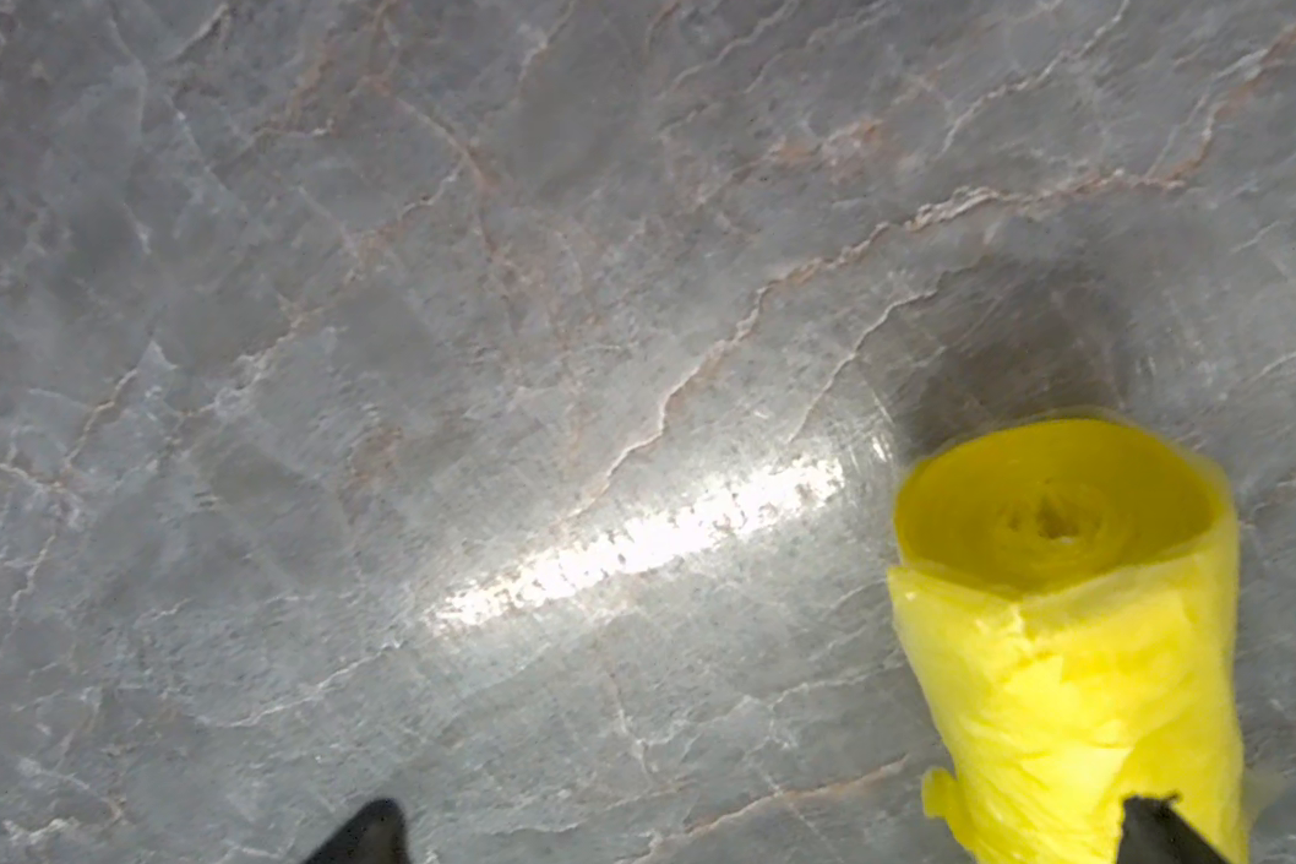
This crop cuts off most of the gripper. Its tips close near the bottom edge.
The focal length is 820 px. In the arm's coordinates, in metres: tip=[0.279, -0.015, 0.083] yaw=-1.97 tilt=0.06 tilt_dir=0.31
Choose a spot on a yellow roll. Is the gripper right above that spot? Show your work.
Yellow roll: at (1062, 586)
Where the gripper would land: (774, 502)
Offset right in the image ≈ 0.040 m
Offset up in the image ≈ 0.017 m (measured in the arm's xy plane; from this camera angle, the point appears below the landing spot)
Image right, in the arm's axes = (cos(yaw), sin(yaw)) = (cos(-1.97), sin(-1.97)) = (-0.389, -0.921)
Image up, in the arm's axes = (-sin(yaw), cos(yaw)) = (0.921, -0.389)
Move = offset right × image right + offset up × image up = 0.040 × (-0.389, -0.921) + 0.017 × (0.921, -0.389) = (0.000, -0.043) m
Goal = tip + move = (0.279, -0.015) + (0.000, -0.043) = (0.279, -0.058) m
Distance to move = √(0.000² + (-0.043)²) = 0.043 m
Lined up (within 0.02 m)? 0.043 ≥ 0.02, so no
